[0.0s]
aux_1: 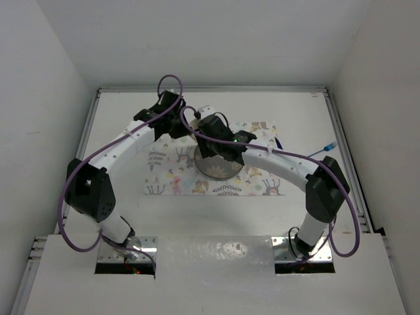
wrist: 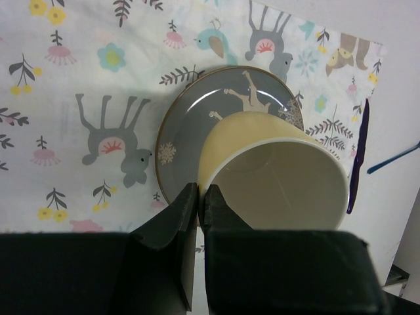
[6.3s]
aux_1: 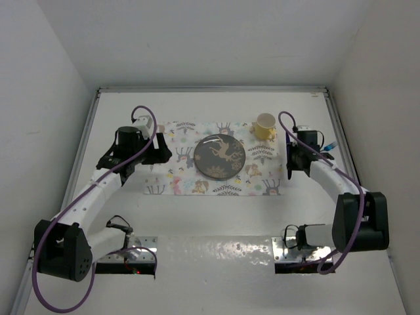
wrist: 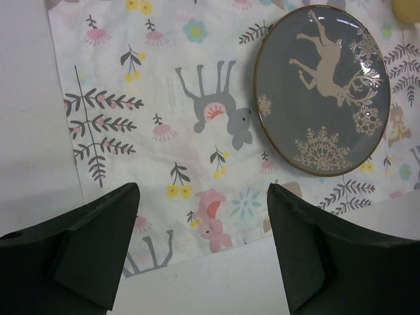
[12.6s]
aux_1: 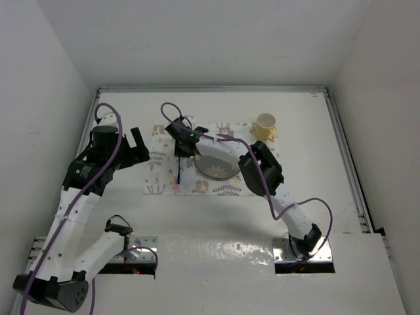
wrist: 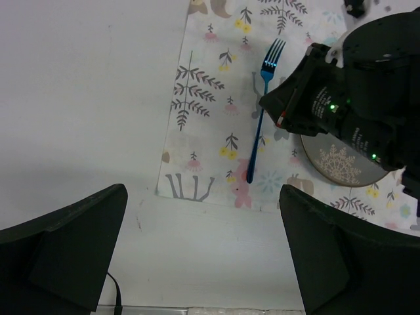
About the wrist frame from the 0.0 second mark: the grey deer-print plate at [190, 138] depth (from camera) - 303 millimeters
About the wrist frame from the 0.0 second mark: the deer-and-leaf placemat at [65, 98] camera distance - 244 millimeters
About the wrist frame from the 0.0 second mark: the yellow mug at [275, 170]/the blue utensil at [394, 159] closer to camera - the yellow mug
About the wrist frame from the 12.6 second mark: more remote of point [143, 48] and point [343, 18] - point [343, 18]
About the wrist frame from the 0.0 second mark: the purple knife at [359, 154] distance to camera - 455 millimeters
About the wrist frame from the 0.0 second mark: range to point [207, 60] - 292 millimeters
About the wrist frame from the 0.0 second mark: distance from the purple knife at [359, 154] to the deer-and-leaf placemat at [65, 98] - 459 millimeters
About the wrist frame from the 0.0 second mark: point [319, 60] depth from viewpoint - 362 millimeters
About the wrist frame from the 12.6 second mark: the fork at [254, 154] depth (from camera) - 394 millimeters
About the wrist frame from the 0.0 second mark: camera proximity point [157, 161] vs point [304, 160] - point [304, 160]
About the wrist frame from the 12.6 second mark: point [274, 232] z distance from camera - 410 millimeters
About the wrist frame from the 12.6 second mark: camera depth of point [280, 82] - 403 millimeters
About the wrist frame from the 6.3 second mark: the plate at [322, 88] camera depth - 330 millimeters
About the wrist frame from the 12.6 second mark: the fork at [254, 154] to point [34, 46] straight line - 335 millimeters
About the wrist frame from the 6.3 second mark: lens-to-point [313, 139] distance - 324 millimeters
